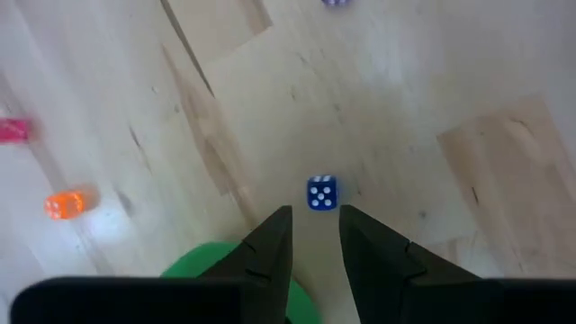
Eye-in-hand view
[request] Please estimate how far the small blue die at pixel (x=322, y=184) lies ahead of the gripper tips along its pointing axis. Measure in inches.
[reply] The remaining forward travel before the fingers are even with the small blue die at pixel (x=322, y=184) is 1.3 inches.
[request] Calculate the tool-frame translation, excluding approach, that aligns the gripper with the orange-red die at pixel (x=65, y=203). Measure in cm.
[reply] In the gripper frame, pointing the fingers straight at the orange-red die at pixel (x=65, y=203) calls for a shift of 14.8 centimeters left and 2.7 centimeters down.
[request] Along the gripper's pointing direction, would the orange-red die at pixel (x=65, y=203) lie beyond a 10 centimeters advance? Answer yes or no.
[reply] No
